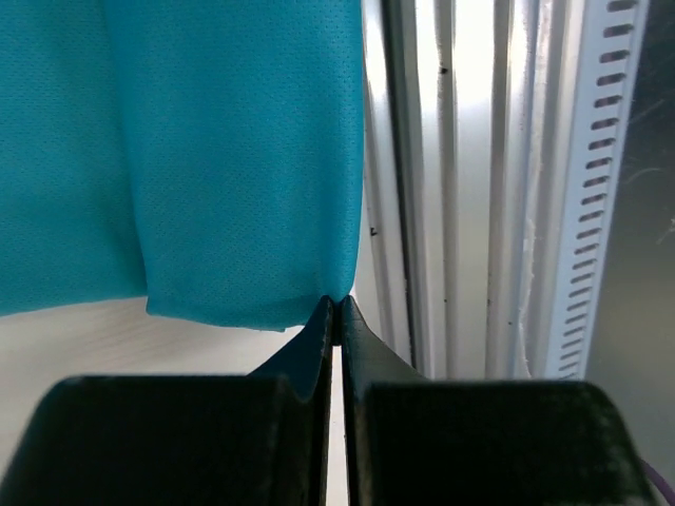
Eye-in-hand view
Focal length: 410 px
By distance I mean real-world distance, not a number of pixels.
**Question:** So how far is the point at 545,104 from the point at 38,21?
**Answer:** Just about 21.0 cm.

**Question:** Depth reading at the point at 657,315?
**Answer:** Maybe 31.3 cm.

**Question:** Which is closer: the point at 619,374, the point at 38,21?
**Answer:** Closer: the point at 38,21

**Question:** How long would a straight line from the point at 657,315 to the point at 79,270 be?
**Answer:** It comes to 38.0 cm.

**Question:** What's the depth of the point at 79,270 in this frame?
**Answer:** Close to 14.4 cm.

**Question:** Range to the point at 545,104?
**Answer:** Roughly 20.6 cm.

